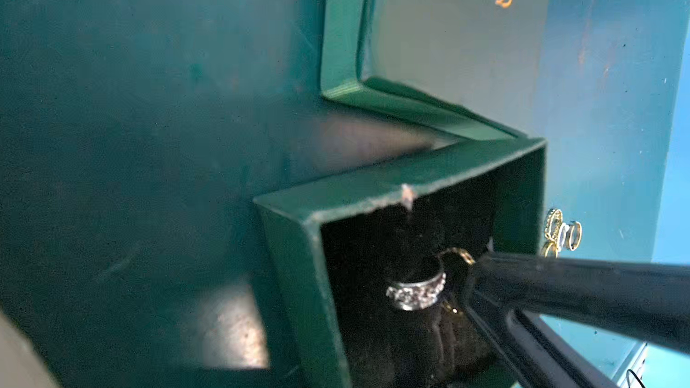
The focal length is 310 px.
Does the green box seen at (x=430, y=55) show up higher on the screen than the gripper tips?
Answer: Yes.
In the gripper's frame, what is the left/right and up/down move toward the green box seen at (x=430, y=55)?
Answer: It's 0.01 m to the right and 0.09 m up.
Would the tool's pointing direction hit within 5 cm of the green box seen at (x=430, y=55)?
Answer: No
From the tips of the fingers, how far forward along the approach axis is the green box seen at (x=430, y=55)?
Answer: Around 0.02 m to go.
